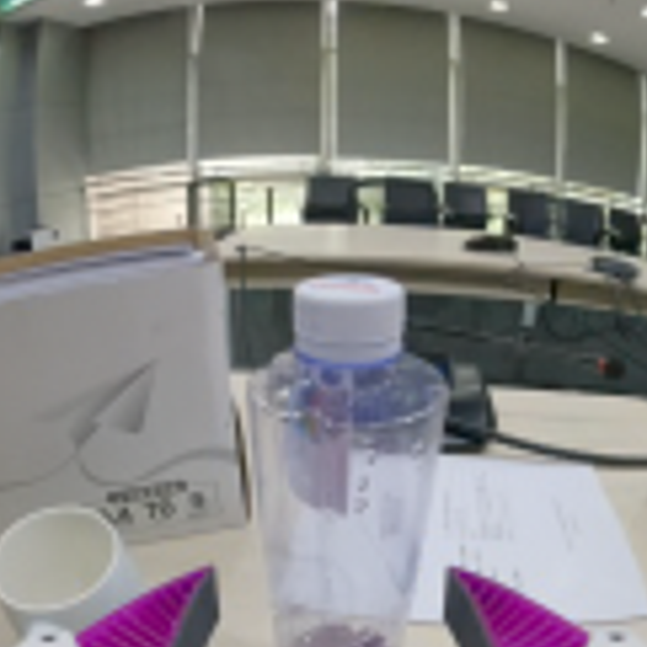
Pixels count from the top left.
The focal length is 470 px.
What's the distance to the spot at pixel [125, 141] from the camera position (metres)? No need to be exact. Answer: about 4.51 m
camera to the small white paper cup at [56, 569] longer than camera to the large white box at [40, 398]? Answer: no
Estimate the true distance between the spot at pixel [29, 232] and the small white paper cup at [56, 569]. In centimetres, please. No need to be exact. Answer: about 422 cm
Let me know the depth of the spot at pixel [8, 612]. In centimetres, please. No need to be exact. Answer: about 16 cm
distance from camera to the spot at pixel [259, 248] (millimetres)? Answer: about 1701 mm
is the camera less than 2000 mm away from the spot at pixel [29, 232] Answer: no
